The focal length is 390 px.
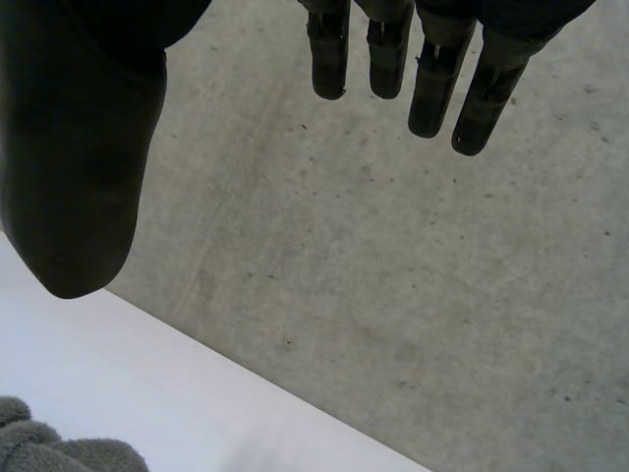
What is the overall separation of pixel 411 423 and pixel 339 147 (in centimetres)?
47.8

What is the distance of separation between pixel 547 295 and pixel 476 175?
0.220 meters

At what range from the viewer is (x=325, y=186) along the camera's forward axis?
2.162 ft

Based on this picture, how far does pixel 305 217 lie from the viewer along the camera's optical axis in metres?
0.666

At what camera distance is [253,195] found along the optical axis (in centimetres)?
68.0

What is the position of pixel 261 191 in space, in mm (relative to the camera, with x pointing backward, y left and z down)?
(-677, 86, -72)

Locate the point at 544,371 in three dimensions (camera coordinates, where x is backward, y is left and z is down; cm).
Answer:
(-60.8, -37.1, 21.9)

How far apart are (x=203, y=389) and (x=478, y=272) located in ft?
1.534

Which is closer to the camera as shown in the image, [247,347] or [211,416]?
[211,416]

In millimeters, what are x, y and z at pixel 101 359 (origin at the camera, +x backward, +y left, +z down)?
(-551, 300, 182)

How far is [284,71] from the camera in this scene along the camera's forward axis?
0.664 m

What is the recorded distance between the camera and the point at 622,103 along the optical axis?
0.583 meters

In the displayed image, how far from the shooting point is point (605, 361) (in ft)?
1.945

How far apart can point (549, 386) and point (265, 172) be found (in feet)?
1.898

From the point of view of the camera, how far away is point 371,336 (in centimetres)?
65.2

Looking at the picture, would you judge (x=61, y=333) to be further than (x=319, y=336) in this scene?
No

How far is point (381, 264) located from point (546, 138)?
32.5 cm

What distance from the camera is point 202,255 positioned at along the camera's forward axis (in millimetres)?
699

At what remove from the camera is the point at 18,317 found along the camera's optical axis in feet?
1.823

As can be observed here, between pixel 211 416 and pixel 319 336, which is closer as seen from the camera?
pixel 211 416

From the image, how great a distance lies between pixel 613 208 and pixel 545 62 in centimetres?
24.9
